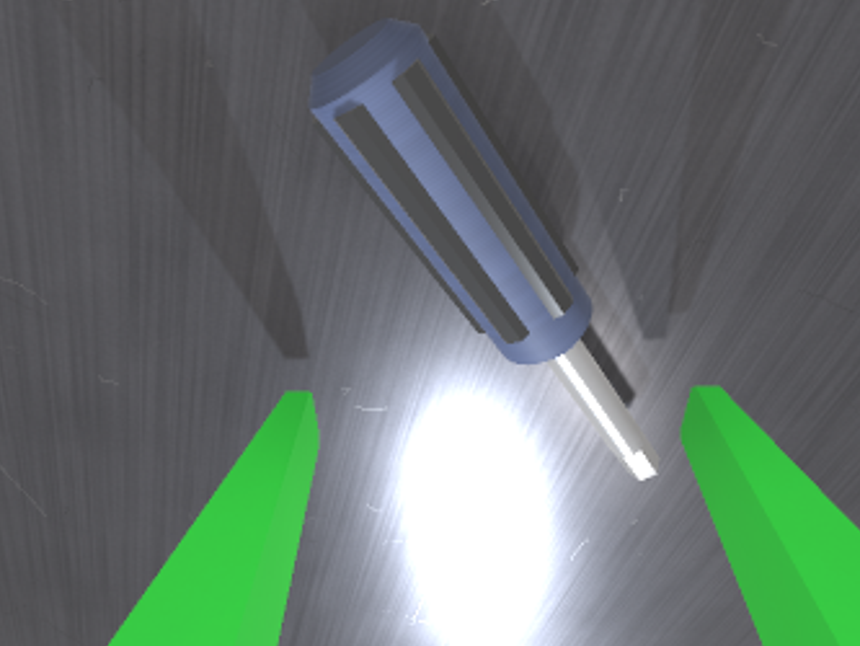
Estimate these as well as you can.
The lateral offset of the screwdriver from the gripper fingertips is 8 millimeters to the left.
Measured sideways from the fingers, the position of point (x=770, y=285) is 55 millimeters to the right.
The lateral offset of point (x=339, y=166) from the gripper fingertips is 29 millimeters to the left.
